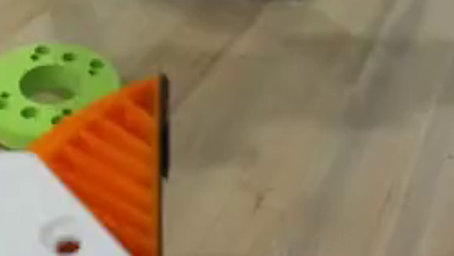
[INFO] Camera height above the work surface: 28.8 cm
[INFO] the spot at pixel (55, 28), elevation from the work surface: 0.0 cm
